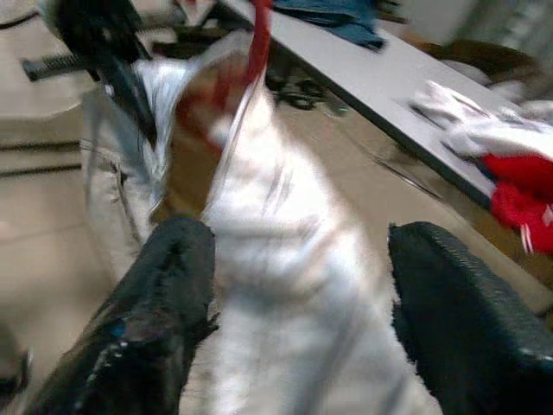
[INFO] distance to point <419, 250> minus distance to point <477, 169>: -422 millimetres
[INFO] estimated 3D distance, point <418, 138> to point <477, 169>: 98 millimetres
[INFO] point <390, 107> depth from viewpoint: 608 millimetres
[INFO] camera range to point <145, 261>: 71 millimetres
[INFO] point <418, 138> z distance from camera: 542 millimetres
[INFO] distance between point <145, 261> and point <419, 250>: 67 millimetres
